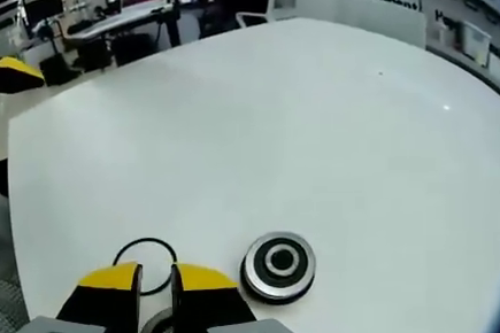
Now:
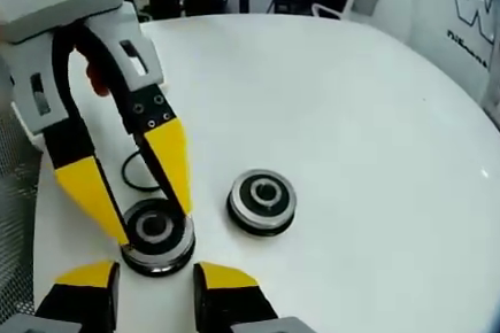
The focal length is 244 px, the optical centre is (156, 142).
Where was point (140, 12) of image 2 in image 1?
[71, 67]
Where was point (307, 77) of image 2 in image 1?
[266, 97]
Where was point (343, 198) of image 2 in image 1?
[351, 218]
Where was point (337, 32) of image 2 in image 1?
[272, 35]
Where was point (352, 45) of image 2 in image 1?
[293, 44]
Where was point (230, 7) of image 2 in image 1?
[162, 43]
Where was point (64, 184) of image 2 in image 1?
out of view
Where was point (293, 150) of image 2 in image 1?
[286, 189]
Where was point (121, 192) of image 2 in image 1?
hidden
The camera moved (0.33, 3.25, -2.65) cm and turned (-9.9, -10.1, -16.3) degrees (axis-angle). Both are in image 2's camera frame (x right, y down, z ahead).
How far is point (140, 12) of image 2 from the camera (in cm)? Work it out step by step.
Match in image 1: (71, 67)
Lens distortion: too large to triangulate
Estimated depth ≈ 308.8 cm
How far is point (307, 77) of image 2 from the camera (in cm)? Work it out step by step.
Match in image 1: (266, 97)
Lens distortion: too large to triangulate
Estimated depth ≈ 27.5 cm
